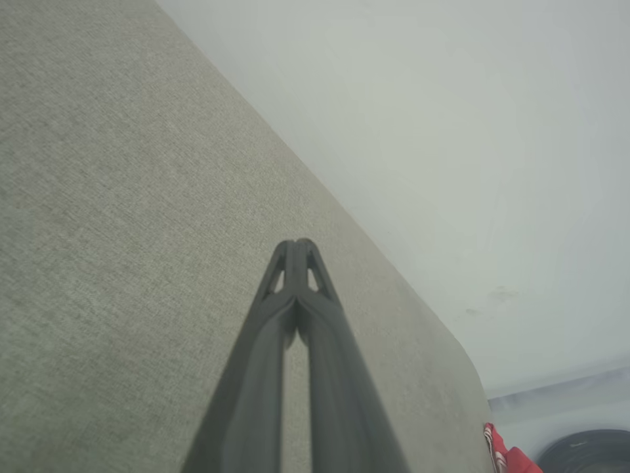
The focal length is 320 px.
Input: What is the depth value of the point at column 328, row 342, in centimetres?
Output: Close to 6.9 cm.
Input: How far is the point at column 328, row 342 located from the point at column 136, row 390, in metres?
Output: It comes to 0.138 m.
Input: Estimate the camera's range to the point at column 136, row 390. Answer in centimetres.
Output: Approximately 15.8 cm.
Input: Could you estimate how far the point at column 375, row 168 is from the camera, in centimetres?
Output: It's roughly 66.6 cm from the lens.
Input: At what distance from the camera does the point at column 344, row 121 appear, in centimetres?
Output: I'd say 61.2 cm.
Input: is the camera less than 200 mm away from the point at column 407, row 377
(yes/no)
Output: No.
